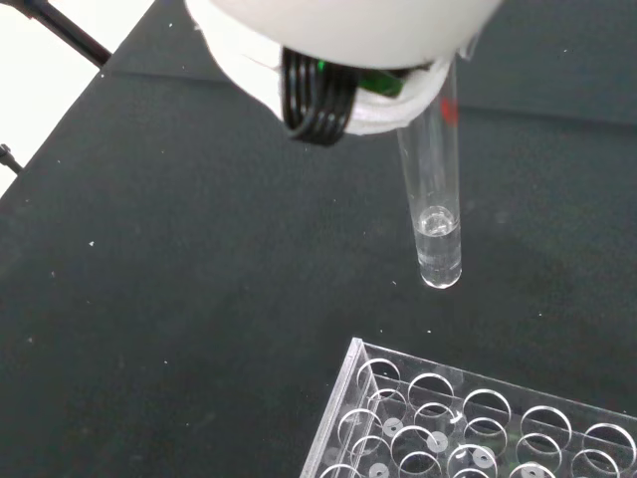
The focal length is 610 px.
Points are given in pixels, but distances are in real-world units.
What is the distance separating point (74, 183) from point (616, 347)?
402 millimetres

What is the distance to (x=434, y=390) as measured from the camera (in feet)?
0.90

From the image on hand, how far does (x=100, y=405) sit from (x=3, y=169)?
31.3 centimetres

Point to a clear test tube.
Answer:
[434,208]

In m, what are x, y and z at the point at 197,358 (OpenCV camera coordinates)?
(-0.076, 0.073, 0.377)

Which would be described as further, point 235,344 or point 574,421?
point 235,344

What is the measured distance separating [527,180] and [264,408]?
22.5cm

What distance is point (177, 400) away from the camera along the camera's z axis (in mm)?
363

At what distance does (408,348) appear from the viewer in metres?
0.35

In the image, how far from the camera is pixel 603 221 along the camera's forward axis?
378 millimetres

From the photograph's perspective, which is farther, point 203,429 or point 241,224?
point 241,224

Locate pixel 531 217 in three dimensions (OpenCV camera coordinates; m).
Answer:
(0.134, -0.014, 0.389)

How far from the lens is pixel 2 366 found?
1.316 ft

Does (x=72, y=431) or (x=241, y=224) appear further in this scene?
(x=241, y=224)

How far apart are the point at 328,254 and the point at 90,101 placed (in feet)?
0.94

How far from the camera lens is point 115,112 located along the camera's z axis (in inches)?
20.82

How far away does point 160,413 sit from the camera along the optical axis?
1.184 feet

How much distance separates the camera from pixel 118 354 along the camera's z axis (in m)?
0.39
